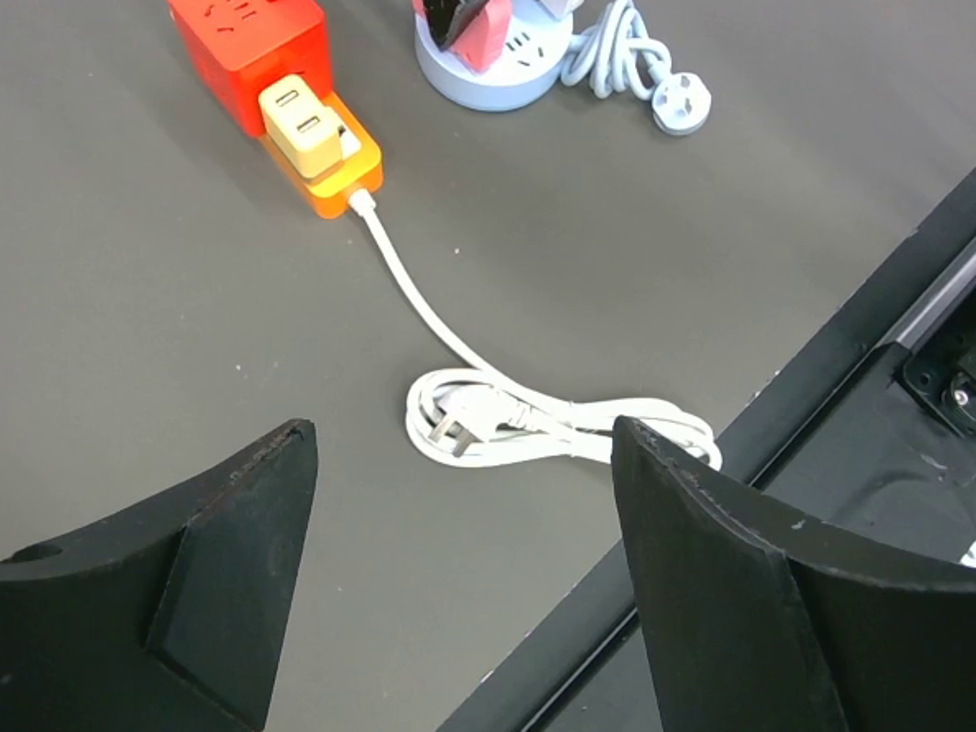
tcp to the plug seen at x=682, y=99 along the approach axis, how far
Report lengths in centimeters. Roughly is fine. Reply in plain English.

31cm in the pointing direction.

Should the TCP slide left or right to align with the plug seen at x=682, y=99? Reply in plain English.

The answer is right.

